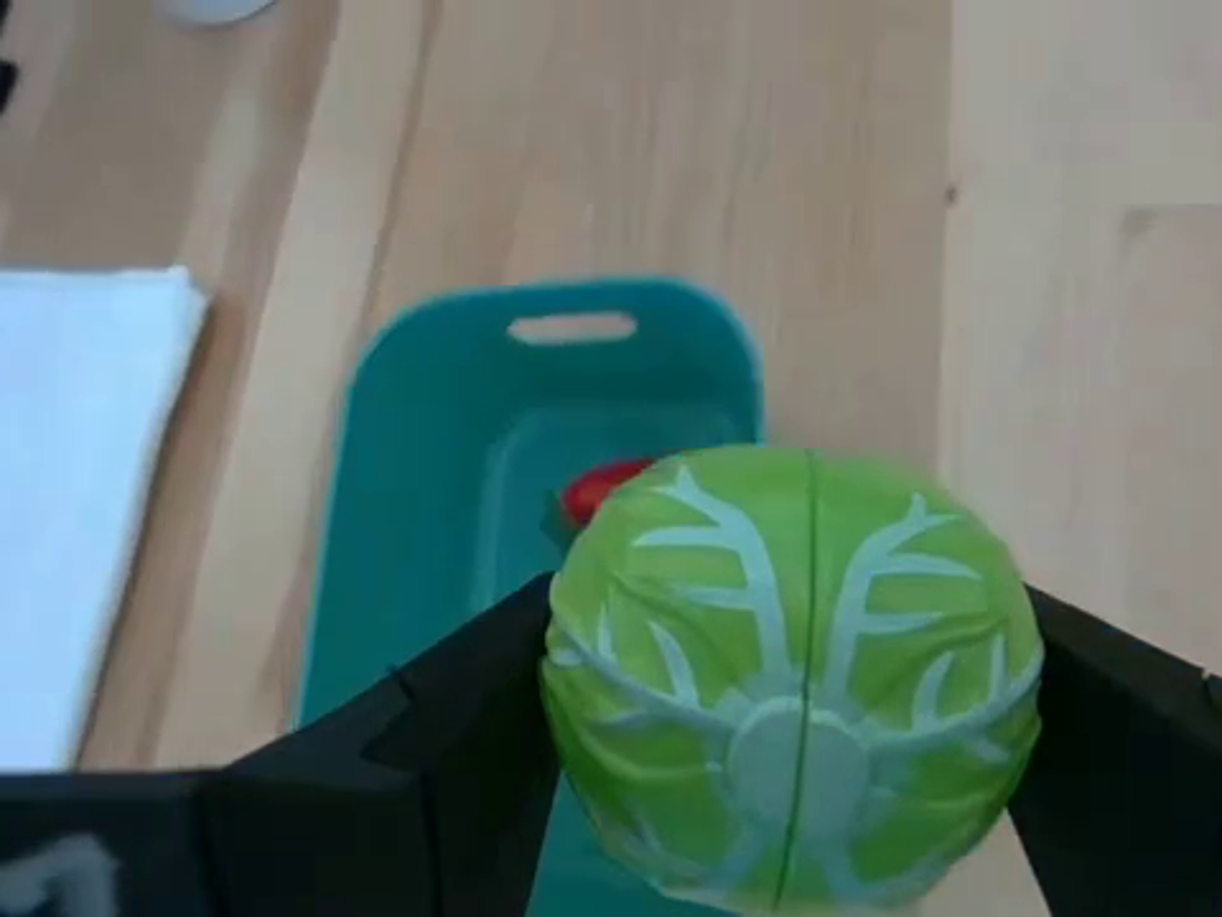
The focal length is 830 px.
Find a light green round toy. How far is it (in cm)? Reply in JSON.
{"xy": [798, 653], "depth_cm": 7.4}
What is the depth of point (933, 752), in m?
0.07
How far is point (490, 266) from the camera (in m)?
0.29
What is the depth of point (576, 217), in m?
0.29
